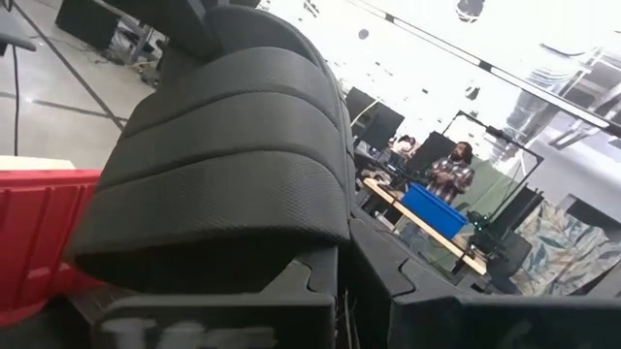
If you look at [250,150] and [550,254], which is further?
[550,254]

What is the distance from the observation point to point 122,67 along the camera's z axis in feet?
13.76

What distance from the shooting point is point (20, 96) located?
2356mm

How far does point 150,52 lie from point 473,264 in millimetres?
4901

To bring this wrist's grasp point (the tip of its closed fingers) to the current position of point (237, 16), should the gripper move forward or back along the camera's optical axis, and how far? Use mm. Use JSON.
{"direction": "forward", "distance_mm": 42}

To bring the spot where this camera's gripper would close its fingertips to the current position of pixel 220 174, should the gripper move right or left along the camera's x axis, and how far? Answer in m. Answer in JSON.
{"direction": "left", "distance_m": 0.035}

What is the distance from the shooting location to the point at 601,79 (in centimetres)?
314.9

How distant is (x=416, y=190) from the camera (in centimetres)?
271.1

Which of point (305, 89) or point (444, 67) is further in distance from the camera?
point (444, 67)

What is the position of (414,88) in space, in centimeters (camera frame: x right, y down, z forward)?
(125.9, -106.3, 383.1)

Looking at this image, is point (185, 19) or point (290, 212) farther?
point (185, 19)

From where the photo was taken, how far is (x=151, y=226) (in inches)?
3.38

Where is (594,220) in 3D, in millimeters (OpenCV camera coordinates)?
(3561, 566, 3922)

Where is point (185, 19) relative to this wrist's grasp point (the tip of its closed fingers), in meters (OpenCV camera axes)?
(-0.072, -0.095, 0.044)

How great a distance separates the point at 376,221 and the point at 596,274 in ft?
10.45

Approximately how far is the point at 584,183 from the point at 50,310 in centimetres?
519.3

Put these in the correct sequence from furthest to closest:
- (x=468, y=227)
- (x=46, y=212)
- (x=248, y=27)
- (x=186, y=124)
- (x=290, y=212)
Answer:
1. (x=468, y=227)
2. (x=46, y=212)
3. (x=248, y=27)
4. (x=186, y=124)
5. (x=290, y=212)

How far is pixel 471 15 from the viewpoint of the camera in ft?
10.59

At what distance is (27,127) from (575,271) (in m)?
5.87

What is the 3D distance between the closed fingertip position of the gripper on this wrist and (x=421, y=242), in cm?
339.7

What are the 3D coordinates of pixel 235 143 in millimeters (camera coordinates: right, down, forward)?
(-22, -9, 91)

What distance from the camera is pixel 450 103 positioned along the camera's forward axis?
3.71 m

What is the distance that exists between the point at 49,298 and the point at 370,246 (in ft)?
1.60

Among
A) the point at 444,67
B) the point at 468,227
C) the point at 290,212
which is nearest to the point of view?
the point at 290,212

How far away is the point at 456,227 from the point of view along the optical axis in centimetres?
253.9

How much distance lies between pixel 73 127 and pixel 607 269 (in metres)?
5.94

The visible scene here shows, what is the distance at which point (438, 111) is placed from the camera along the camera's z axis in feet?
12.32
